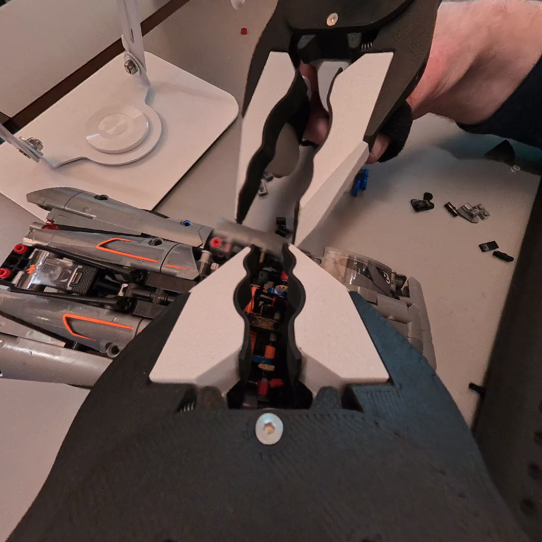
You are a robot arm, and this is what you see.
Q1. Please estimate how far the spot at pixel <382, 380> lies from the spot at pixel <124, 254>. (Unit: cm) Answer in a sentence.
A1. I get 14.0 centimetres.

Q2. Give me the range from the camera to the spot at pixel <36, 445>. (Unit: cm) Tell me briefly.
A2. Around 15.9 centimetres.

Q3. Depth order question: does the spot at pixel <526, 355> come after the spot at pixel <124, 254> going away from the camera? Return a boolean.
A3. True

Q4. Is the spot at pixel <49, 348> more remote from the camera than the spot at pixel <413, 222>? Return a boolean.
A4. False

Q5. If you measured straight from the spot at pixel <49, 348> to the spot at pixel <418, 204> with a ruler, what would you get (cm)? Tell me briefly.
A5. Around 30.7 centimetres.

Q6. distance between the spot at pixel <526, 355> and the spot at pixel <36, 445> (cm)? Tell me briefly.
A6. Estimated: 36.8 centimetres.

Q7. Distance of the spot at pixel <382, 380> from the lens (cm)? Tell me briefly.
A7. Close to 6.3 centimetres.

